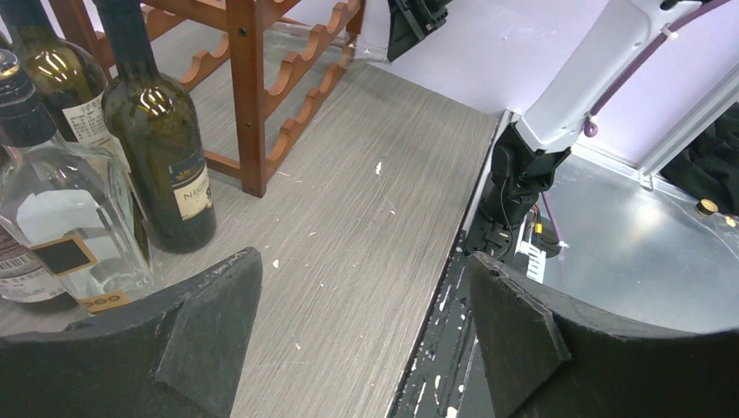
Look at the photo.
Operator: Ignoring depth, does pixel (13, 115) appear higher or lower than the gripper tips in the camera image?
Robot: Pixel (13, 115) is higher in the camera image.
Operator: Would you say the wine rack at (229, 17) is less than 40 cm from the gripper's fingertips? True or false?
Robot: True.
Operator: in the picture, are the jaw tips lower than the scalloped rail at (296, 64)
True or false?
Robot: True.
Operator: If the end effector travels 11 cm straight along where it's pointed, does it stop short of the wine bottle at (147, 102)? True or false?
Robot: True.
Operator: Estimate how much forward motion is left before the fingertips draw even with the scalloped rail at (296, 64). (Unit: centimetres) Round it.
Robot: 38 cm ahead.
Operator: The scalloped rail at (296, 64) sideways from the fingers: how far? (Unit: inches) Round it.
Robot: Close to 4 in left.
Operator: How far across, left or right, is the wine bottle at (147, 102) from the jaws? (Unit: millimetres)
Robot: Should be 179 mm left.
